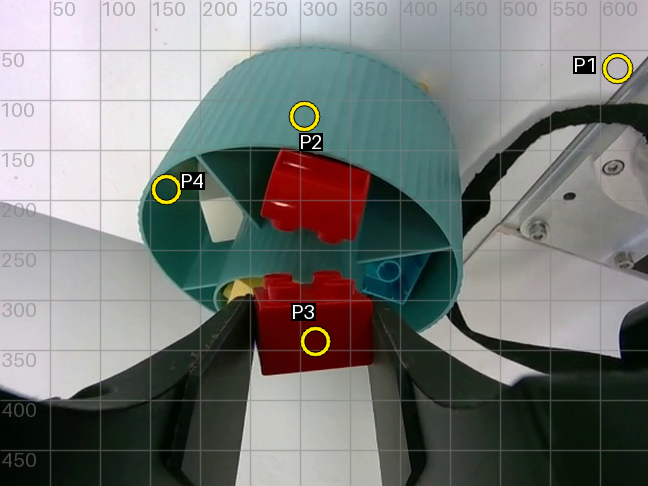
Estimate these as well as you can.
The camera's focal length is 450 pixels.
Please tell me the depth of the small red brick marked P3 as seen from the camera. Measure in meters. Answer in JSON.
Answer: {"estimate_m": 0.131}
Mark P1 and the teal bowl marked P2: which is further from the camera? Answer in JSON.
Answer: {"estimate": "mark P1"}
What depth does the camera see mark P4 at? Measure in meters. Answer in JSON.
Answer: {"estimate_m": 0.202}
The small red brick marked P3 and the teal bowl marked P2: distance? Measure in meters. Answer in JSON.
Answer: {"estimate_m": 0.082}
